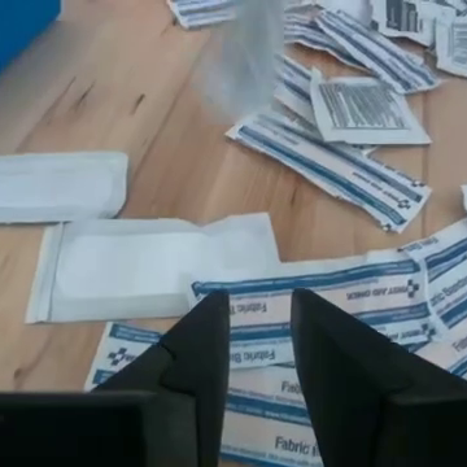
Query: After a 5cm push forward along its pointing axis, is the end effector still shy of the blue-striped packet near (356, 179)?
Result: yes
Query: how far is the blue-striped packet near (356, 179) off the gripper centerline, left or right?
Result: The arm's lateral step to align the jaws with the blue-striped packet near (356, 179) is 4.8cm right.
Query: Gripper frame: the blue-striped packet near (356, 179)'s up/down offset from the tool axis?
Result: Aligning the fingers with the blue-striped packet near (356, 179), as seen in the wrist camera, takes a vertical move of 1.6cm up.
